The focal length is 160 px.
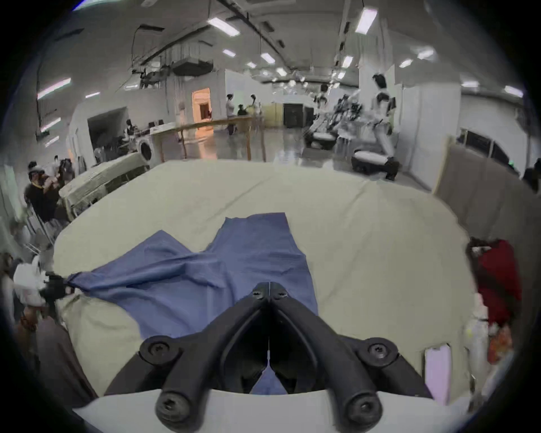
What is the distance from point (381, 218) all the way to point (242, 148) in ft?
12.631

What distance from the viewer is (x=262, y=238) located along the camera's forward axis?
375 millimetres

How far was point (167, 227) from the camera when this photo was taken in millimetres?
421

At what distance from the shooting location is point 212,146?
4344mm

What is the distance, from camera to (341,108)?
271.6 centimetres

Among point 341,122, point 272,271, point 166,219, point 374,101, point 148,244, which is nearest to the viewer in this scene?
point 272,271

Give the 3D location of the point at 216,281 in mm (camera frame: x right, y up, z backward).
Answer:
(-104, -126, -282)

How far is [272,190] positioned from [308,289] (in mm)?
420

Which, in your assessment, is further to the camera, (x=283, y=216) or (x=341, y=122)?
(x=341, y=122)

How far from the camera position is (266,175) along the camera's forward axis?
0.744 m

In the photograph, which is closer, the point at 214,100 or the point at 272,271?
the point at 272,271

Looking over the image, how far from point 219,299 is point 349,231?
0.356 m

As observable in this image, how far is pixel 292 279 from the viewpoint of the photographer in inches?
11.01

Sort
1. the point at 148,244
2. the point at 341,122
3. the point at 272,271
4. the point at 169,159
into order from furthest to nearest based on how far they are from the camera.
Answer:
the point at 341,122 > the point at 169,159 > the point at 148,244 > the point at 272,271

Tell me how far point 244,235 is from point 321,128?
12.322 feet

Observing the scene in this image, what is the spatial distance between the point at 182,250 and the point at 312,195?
17.99 inches

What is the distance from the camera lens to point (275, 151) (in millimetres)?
3246

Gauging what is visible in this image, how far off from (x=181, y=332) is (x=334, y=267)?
1.027 feet

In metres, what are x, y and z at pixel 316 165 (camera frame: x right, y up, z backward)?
(0.728, 0.798, -2.369)

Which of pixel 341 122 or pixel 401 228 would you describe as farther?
pixel 341 122

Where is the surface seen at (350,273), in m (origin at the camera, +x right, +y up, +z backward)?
(0.164, -0.117, -0.289)

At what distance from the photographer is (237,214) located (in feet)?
1.551

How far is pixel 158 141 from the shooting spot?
78.36 inches
